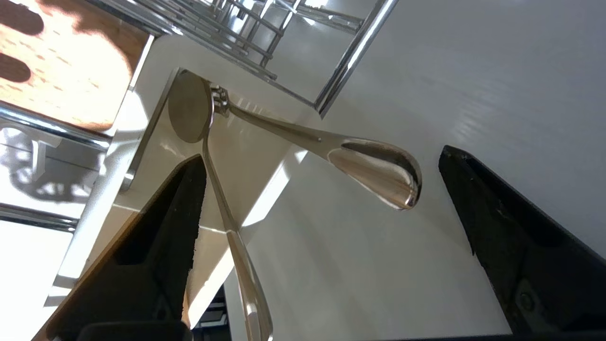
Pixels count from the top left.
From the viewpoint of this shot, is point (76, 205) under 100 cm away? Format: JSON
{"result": true}

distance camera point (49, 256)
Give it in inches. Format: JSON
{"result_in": 30.8}

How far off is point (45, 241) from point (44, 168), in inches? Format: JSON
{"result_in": 8.1}

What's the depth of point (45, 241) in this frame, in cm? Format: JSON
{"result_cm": 76.3}

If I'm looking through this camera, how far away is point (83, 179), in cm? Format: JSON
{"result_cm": 72.1}

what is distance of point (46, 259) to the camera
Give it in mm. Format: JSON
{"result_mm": 784}

